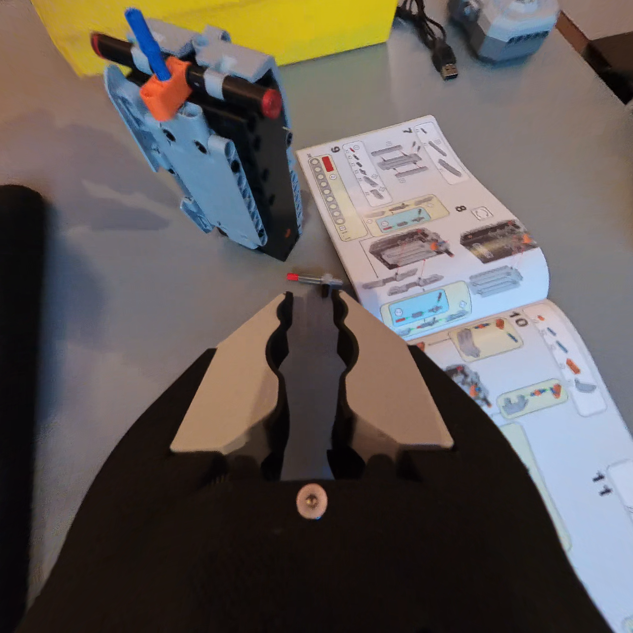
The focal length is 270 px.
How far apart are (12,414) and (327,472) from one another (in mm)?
187

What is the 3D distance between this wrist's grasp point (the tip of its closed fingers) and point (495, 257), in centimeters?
12.2

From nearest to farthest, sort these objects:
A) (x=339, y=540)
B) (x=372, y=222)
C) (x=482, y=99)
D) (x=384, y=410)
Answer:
(x=339, y=540), (x=384, y=410), (x=372, y=222), (x=482, y=99)

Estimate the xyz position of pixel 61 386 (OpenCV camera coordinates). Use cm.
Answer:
(-16.4, 4.5, 17.1)

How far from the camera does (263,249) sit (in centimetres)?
19.2

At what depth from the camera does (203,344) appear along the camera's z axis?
7.00 inches

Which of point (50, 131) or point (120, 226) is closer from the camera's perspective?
point (120, 226)

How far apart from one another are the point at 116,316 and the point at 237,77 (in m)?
0.167

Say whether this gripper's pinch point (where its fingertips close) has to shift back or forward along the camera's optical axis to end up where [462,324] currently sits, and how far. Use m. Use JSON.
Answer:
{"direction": "forward", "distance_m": 0.022}

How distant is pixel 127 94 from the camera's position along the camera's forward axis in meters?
0.103

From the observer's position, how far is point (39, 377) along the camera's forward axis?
0.173m

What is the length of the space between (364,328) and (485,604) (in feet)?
0.246

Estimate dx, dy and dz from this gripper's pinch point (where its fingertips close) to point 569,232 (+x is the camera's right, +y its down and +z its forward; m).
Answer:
(0.190, -0.049, 0.044)

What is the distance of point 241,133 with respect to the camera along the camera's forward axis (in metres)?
0.103

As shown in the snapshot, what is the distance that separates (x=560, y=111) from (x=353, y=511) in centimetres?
35.3

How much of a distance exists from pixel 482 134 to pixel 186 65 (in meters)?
0.242

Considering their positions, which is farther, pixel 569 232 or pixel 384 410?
pixel 569 232

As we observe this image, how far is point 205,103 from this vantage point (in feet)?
0.325

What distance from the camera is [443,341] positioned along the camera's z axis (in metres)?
0.168

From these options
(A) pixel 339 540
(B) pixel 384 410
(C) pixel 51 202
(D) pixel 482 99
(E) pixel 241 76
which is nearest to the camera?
(A) pixel 339 540

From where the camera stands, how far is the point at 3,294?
0.174 metres

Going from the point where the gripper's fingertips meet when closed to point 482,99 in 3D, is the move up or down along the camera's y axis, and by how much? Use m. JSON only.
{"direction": "up", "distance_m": 0.184}

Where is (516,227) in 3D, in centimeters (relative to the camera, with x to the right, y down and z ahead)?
(13.6, -6.0, 18.0)

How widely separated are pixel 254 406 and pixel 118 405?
0.146 m

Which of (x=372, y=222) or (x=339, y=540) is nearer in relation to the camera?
(x=339, y=540)

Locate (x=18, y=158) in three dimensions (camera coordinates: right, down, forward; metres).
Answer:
(-0.260, -0.138, 0.232)

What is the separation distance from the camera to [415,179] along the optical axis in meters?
0.212
